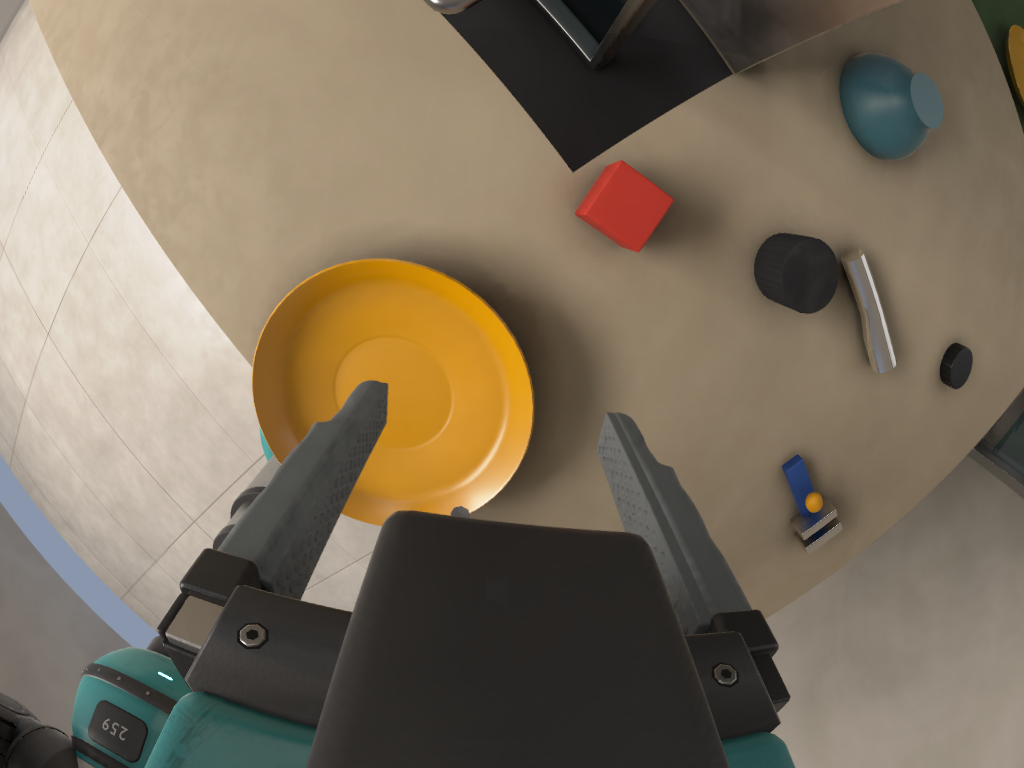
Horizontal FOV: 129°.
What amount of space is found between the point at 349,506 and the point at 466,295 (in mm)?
243

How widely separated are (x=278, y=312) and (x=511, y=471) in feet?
0.817

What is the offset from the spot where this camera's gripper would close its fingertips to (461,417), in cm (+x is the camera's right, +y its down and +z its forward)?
(-4.0, 1.8, 24.9)

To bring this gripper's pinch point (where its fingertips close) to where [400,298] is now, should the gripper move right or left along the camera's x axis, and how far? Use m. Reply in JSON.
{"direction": "left", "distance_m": 0.088}

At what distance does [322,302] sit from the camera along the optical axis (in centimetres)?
36.6

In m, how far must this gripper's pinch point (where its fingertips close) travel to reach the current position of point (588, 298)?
0.247

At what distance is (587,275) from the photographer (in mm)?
380

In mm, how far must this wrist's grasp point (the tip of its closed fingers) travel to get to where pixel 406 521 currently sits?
122

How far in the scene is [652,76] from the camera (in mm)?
314

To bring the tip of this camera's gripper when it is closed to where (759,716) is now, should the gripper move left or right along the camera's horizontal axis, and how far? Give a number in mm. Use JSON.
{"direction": "right", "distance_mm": 41}

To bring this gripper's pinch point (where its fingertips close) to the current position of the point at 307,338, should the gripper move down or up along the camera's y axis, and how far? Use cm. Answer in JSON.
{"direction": "up", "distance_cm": 5.4}

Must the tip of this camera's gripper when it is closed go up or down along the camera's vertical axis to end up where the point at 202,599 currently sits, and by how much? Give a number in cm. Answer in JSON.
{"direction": "down", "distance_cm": 2.4}

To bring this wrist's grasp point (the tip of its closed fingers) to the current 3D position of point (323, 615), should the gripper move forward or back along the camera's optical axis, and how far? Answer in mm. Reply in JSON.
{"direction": "back", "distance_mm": 114}

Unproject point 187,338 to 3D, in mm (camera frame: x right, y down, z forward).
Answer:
(-1012, -142, 1159)

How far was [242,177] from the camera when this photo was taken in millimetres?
336

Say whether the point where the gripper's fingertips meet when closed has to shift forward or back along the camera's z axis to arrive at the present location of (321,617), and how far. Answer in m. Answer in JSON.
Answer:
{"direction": "back", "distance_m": 0.114}

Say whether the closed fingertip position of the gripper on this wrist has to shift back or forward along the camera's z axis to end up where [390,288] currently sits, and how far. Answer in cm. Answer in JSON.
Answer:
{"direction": "forward", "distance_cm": 19.8}

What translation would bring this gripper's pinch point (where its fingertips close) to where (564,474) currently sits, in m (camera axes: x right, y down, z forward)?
(0.060, 0.080, 0.285)

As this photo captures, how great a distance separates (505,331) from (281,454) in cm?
24.9

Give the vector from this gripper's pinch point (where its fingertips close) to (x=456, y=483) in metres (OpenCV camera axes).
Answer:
(-0.048, 0.085, 0.267)
